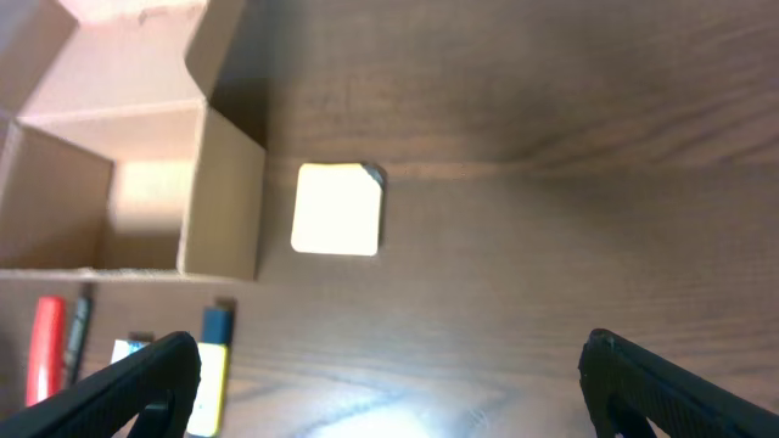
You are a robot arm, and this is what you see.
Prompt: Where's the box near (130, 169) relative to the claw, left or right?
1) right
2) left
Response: 2

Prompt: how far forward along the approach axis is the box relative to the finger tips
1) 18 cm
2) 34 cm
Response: 2

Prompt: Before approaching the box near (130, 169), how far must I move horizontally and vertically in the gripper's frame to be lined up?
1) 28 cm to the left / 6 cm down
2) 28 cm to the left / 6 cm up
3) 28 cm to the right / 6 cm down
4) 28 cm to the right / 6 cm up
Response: 1

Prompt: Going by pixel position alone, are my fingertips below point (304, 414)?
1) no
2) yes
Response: 1

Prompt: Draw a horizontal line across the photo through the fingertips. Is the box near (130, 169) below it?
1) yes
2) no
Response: 2

